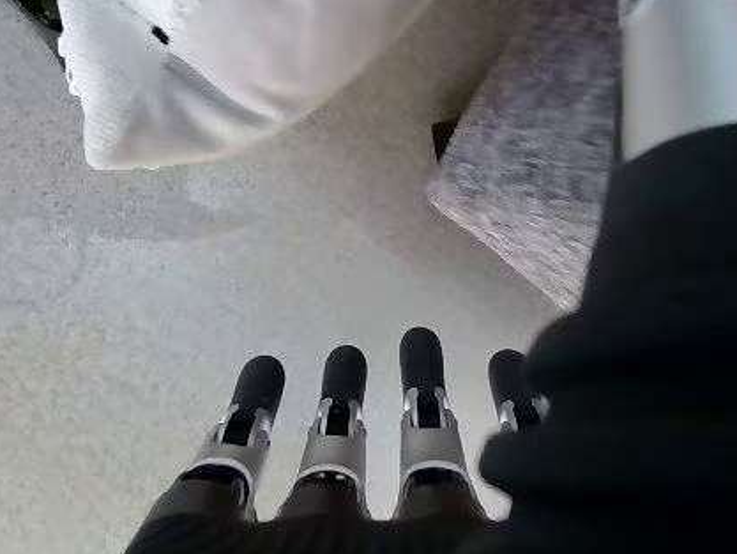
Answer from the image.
<question>Pick the farther one: the spot at (340, 473) or the spot at (531, 80).</question>
<answer>The spot at (531, 80)</answer>
<question>Can you tell if the spot at (220, 36) is more than 30 centimetres away from the camera? Reply YES or NO.</question>
<answer>NO</answer>
<question>Length of the straight line joining the spot at (340, 473) and the spot at (531, 80)?</question>
<answer>Roughly 13.9 centimetres</answer>
<question>The spot at (244, 6) — depth?</question>
<answer>Roughly 14.5 centimetres</answer>
<question>What depth does the camera see the spot at (101, 137) at?</question>
<answer>Roughly 15.1 centimetres</answer>
<question>How far away does the spot at (175, 137) sit from the point where this was shot?</question>
<answer>Roughly 15.9 centimetres</answer>
